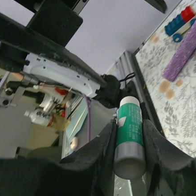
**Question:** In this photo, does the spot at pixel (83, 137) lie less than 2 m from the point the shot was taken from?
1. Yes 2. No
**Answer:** 1. Yes

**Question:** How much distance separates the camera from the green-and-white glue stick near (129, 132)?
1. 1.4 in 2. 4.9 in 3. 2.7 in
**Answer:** 2. 4.9 in

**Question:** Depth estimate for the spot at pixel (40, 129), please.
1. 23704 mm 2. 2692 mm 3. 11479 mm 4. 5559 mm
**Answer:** 2. 2692 mm

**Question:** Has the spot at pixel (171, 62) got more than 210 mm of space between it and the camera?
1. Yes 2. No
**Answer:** 1. Yes

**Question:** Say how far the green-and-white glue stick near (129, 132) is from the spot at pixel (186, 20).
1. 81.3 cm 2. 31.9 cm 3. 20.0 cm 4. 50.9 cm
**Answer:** 4. 50.9 cm

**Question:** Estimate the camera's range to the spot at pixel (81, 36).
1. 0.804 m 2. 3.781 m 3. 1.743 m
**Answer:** 1. 0.804 m

